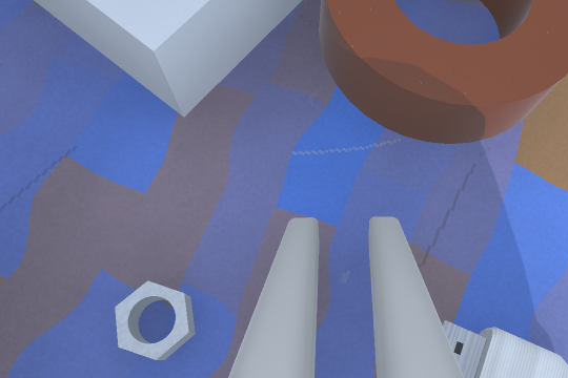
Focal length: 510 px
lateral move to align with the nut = Left 4.0 cm.
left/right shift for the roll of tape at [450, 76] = Right 2.2 cm.
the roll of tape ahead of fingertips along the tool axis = 1.8 cm.
